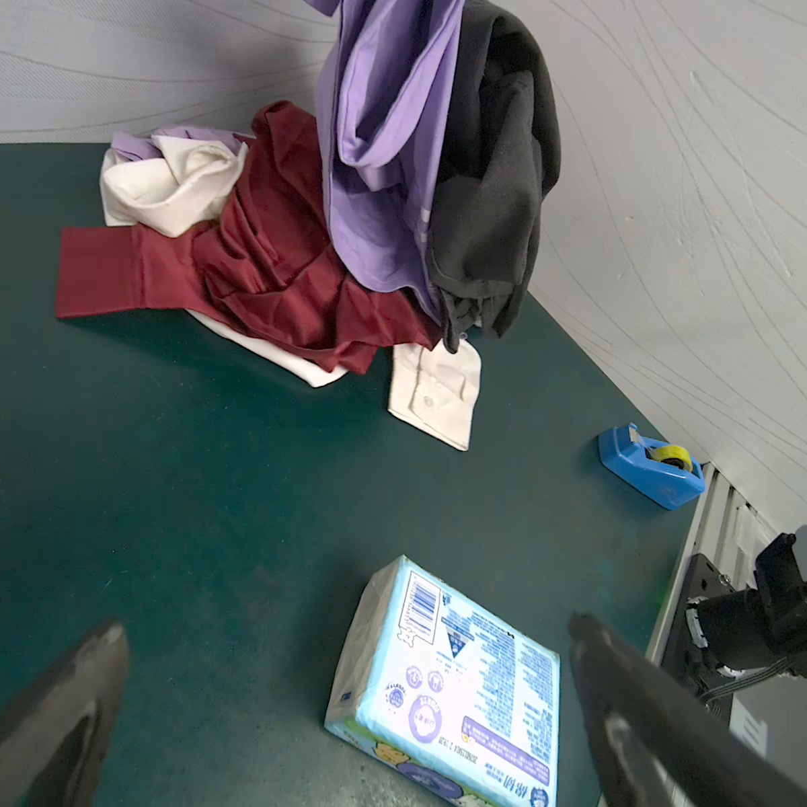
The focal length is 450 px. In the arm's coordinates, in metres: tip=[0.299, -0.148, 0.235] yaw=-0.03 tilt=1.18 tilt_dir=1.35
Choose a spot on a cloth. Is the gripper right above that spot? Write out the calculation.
Cloth: at (500, 158)
Where the gripper would land: (178, 736)
Error right in the image ≈ 0.120 m
Error up in the image ≈ 0.297 m
Image right, in the arm's axes = (cos(yaw), sin(yaw)) = (cos(-0.03), sin(-0.03)) = (1.000, -0.030)
Image up, in the arm's axes = (-sin(yaw), cos(yaw)) = (0.030, 1.000)
Move = error right · image right + error up · image up = 0.120 · (1.000, -0.030) + 0.297 · (0.030, 1.000) = (0.129, 0.293) m
Goal = tip + move = (0.299, -0.148) + (0.129, 0.293) = (0.428, 0.145) m
Length of the move = √(0.129² + 0.293²) = 0.320 m
Lined up (within 0.02 m)? 0.320 ≥ 0.02, so no
